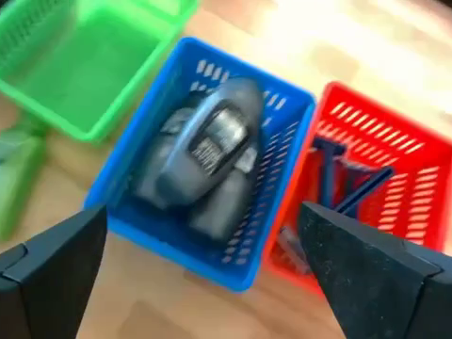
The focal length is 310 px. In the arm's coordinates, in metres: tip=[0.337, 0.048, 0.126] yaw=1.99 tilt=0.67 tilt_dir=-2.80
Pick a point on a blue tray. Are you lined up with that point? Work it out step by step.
Blue tray: pixel (162, 221)
Spot straight below the gripper: (187, 244)
Gap right in the image ≈ -0.018 m
Gap up in the image ≈ 0.017 m
Image right, in the arm's axes = (cos(yaw), sin(yaw)) = (cos(1.99), sin(1.99)) = (-0.407, 0.913)
Image up, in the arm's axes = (-sin(yaw), cos(yaw)) = (-0.913, -0.407)
Move = gap right × image right + gap up × image up = -0.018 × (-0.407, 0.913) + 0.017 × (-0.913, -0.407) = (-0.008, -0.023) m
Target = tip + move = (0.337, 0.048) + (-0.008, -0.023) = (0.329, 0.025) m
Length of the move = √((-0.008)² + (-0.023)²) = 0.024 m
Lined up (within 0.02 m)? 0.024 ≥ 0.02, so no
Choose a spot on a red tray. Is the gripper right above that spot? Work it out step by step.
Red tray: pixel (408, 150)
Spot straight below the gripper: (187, 244)
Gap right in the image ≈ 0.180 m
Gap up in the image ≈ 0.074 m
Image right, in the arm's axes = (cos(yaw), sin(yaw)) = (cos(1.99), sin(1.99)) = (-0.407, 0.913)
Image up, in the arm's axes = (-sin(yaw), cos(yaw)) = (-0.913, -0.407)
Move = gap right × image right + gap up × image up = 0.180 × (-0.407, 0.913) + 0.074 × (-0.913, -0.407) = (-0.141, 0.134) m
Target = tip + move = (0.337, 0.048) + (-0.141, 0.134) = (0.196, 0.182) m
Length of the move = √((-0.141)² + 0.134²) = 0.195 m
Lined up (within 0.02 m)? 0.195 ≥ 0.02, so no
